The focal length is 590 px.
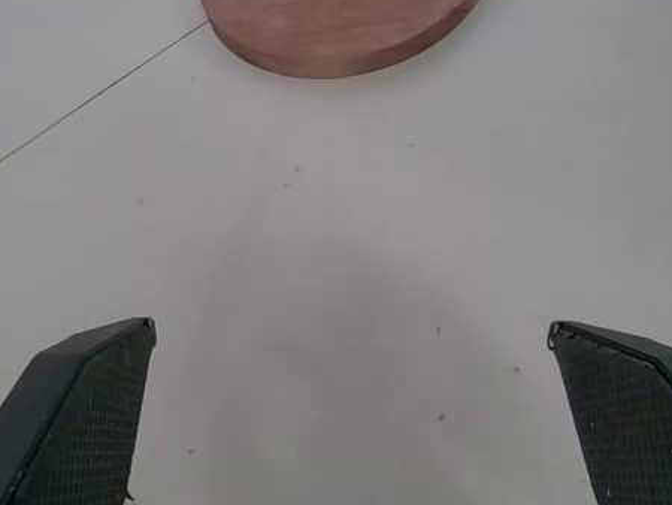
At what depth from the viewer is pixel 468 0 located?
0.264 m

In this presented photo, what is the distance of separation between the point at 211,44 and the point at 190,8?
0.105 feet

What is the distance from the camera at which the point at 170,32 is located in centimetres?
29.8

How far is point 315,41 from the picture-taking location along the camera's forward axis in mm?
263

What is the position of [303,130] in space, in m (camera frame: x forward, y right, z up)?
(0.255, -0.014, 0.051)

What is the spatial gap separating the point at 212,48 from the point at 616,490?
0.858 feet

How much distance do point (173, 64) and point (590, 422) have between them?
0.256 metres

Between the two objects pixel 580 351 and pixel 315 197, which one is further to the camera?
pixel 315 197

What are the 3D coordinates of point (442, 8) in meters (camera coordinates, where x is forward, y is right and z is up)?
(0.261, 0.045, 0.104)

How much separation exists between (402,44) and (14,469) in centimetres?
23.7

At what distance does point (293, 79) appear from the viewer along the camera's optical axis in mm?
268

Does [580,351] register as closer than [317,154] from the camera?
Yes

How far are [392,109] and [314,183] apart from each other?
0.047 metres

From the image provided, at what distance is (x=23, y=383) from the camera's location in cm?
6.8

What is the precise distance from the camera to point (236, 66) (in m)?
0.278

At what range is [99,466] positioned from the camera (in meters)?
0.072

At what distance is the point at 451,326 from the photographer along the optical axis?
0.189 m

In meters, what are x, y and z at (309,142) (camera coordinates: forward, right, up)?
(0.251, -0.011, 0.046)

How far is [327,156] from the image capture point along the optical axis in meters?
0.245

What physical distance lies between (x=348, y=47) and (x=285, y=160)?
0.186ft
